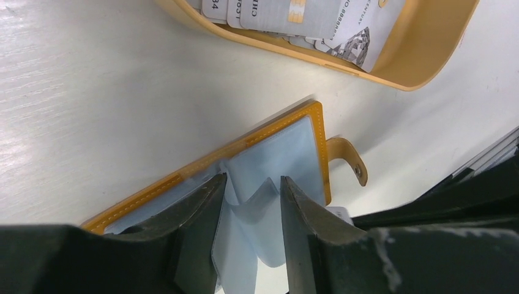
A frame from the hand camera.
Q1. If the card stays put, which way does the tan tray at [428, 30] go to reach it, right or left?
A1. Left

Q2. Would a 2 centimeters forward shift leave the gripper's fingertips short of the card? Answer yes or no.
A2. Yes

